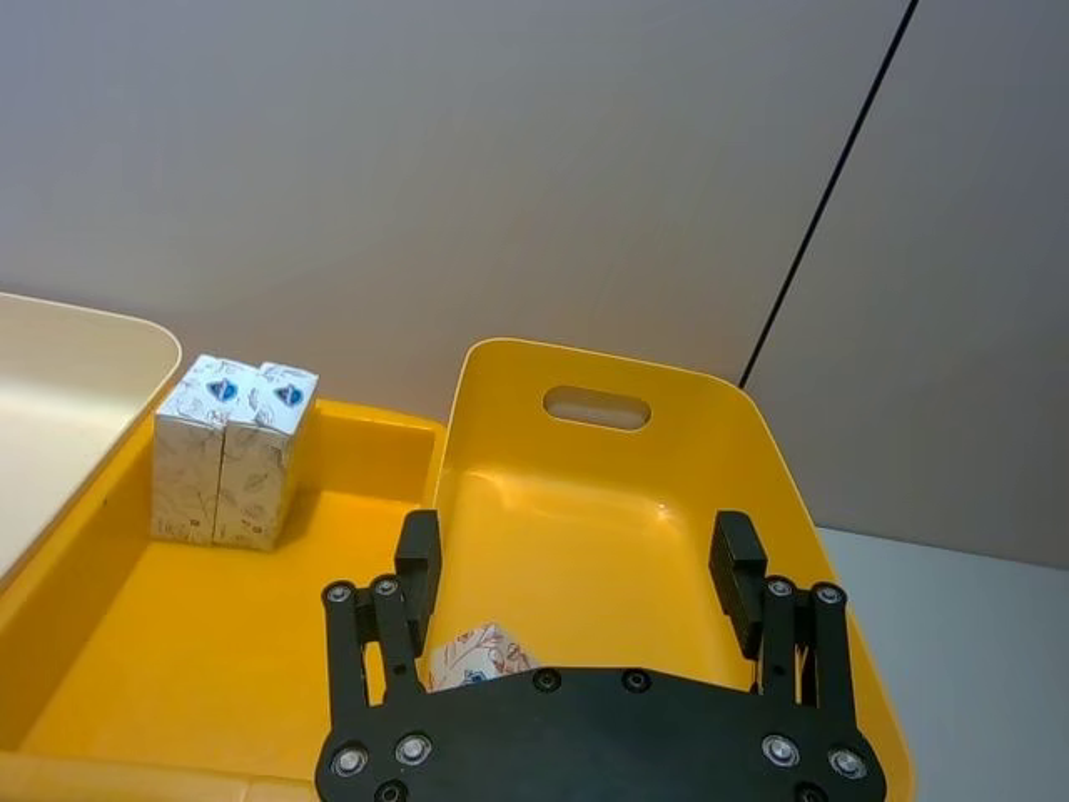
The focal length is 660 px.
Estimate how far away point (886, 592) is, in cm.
50.2
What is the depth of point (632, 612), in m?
0.437
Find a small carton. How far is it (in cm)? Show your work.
Position in the image: (258, 483)
Endpoints: (242, 545), (279, 365)
Size in pixels = sqrt((279 - 242)^2 + (545 - 365)^2) = 184 px
Actual size: about 11.2 cm
Distance = focal length * actual size / size in pixels = 660 * 11.2 / 184 = 40.2 cm
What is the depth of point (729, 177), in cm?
38.9
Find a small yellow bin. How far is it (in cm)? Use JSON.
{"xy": [577, 525], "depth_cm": 48.9}
